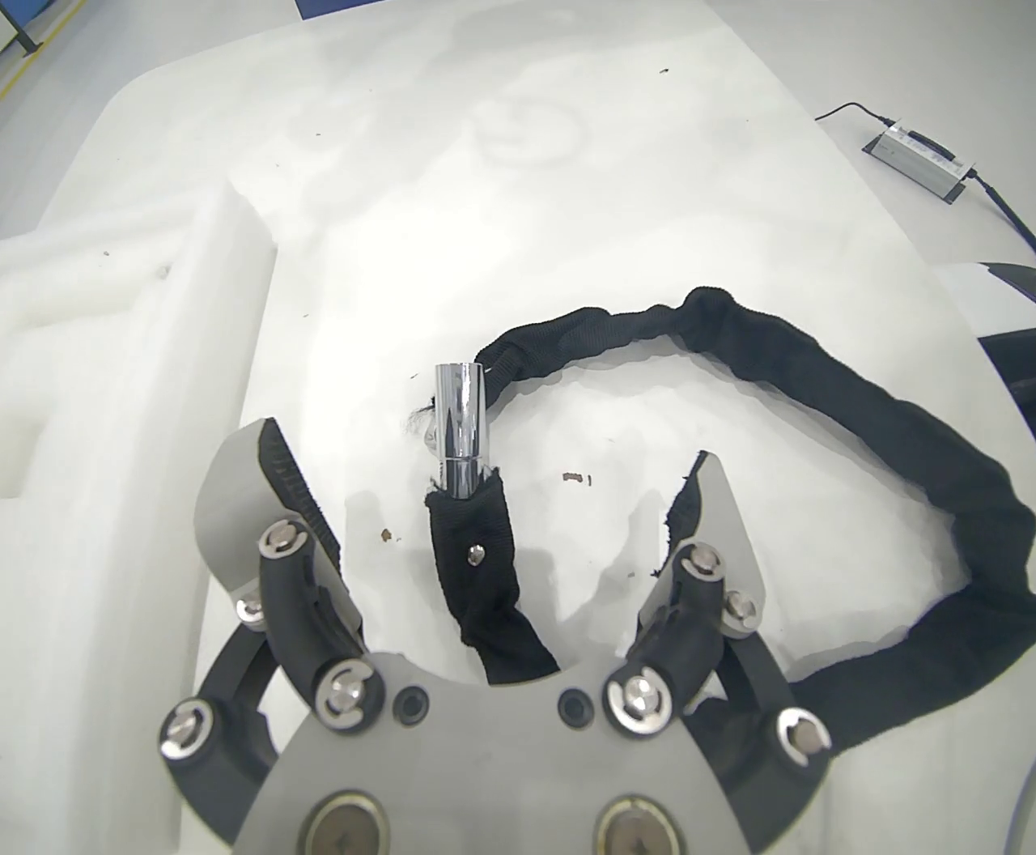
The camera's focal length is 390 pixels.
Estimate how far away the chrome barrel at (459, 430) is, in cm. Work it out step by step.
Physical size ≈ 1.7 cm
Endpoints: (434, 433), (487, 428)
Size in pixels = √((487 - 434)² + (433 - 428)²) = 53 px
Depth = focal length · physical size / size in pixels = 390 · 1.7 / 53 = 12.5 cm
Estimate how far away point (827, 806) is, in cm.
10.9
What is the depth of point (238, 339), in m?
0.20
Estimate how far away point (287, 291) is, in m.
0.22
